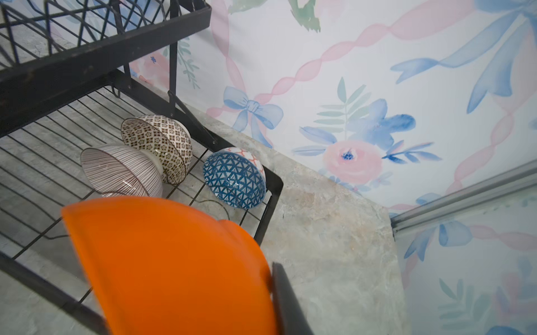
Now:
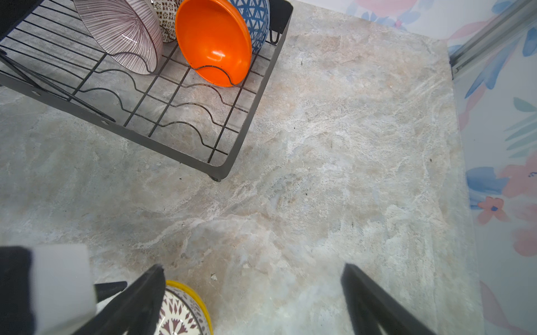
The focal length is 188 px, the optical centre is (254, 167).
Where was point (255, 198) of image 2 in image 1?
out of view
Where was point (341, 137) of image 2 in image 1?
[314, 305]
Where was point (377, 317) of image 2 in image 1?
on the gripper
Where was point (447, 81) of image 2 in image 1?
[392, 247]
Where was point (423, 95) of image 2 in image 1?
[377, 260]
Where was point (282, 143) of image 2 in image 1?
hidden
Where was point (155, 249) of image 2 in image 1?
out of view
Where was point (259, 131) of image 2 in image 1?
hidden
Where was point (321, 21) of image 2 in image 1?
[300, 176]
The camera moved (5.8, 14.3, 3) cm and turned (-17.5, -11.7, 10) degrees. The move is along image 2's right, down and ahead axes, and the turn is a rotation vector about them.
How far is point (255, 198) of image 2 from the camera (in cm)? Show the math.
Same point in image 1: out of view, so can't triangulate
Estimated depth ≈ 27.5 cm
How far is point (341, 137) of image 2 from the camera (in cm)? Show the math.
Same point in image 1: (314, 305)
Lens distortion: small, but non-square pixels can throw off triangulation
Estimated depth ≈ 31.7 cm
